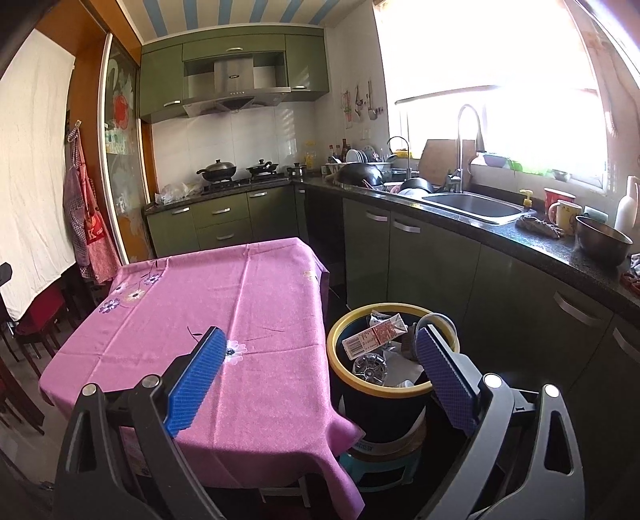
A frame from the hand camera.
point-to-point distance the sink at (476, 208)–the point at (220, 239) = 71.4 inches
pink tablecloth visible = yes
